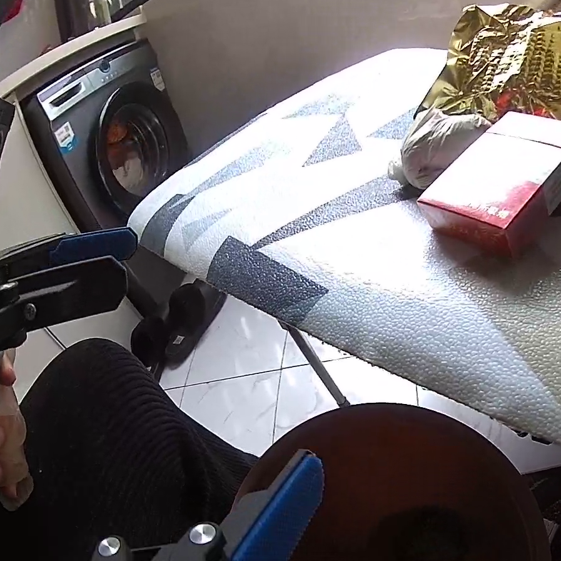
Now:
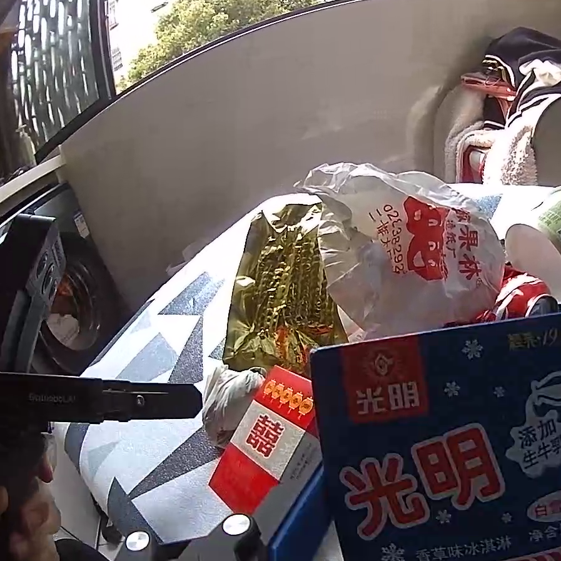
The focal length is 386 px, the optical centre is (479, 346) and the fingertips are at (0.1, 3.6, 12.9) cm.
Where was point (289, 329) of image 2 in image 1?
[514, 93]
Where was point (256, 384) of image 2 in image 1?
[485, 123]
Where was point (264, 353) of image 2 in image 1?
[481, 109]
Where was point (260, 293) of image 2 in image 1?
[476, 64]
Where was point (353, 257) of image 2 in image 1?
out of view
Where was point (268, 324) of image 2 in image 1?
[487, 87]
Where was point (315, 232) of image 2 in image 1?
[555, 25]
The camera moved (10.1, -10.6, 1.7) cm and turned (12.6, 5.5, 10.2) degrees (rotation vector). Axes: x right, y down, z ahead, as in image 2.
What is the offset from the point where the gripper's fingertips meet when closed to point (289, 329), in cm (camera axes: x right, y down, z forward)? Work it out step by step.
Match in image 1: (514, 93)
Lens distortion: too large to triangulate
Depth by eye ≈ 23.3 cm
Right of the camera ≈ -12.5 cm
Down from the camera ≈ -1.1 cm
Offset = (right, down, depth) − fingertips = (-12.5, -1.1, 23.3) − (0.1, 3.6, 12.9) = (-12.6, -4.7, 10.4) cm
Is that point where the fingertips would close? no
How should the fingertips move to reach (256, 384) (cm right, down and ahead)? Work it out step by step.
Match in image 1: (485, 123)
Lens distortion: too large to triangulate
Depth by eye ≈ 20.9 cm
Right of the camera ≈ -13.7 cm
Down from the camera ≈ 2.3 cm
Offset = (right, down, depth) − fingertips = (-13.7, 2.3, 20.9) − (0.1, 3.6, 12.9) = (-13.8, -1.3, 8.0) cm
Is that point where the fingertips would close? no
